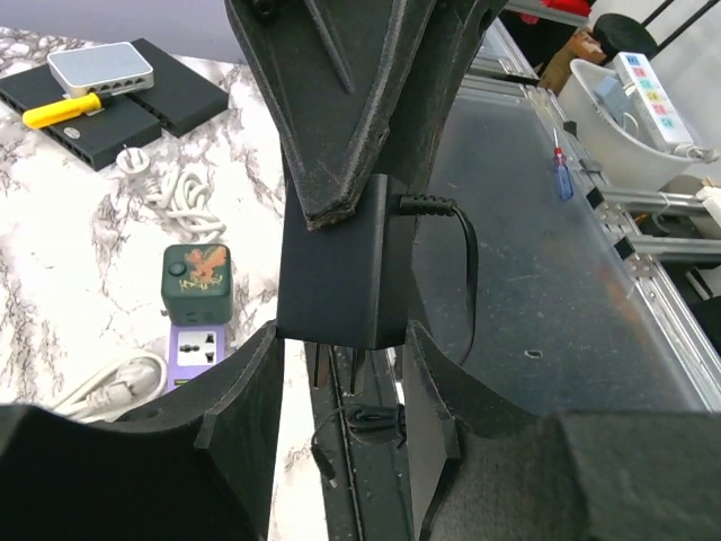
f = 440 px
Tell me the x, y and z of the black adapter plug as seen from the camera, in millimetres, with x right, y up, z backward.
(-5, 1, -123)
